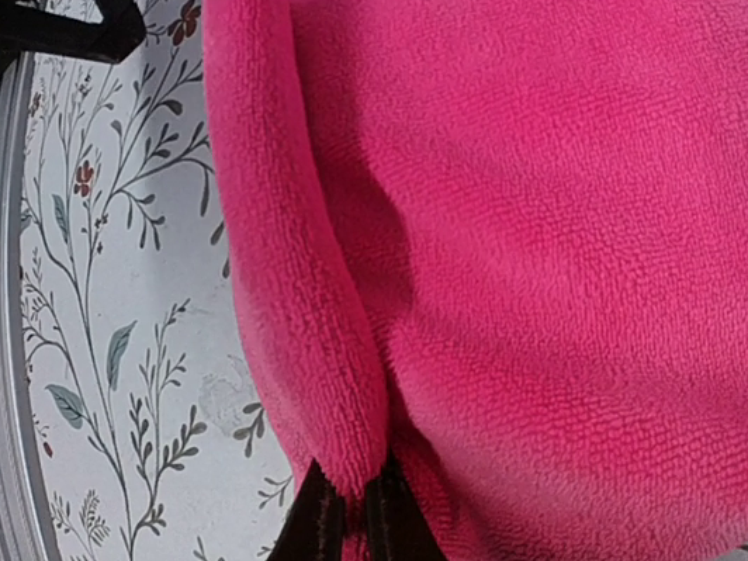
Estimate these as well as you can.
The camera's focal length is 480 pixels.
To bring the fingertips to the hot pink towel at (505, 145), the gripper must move 3.0 centimeters to the right, 6.2 centimeters up and 2.6 centimeters forward.
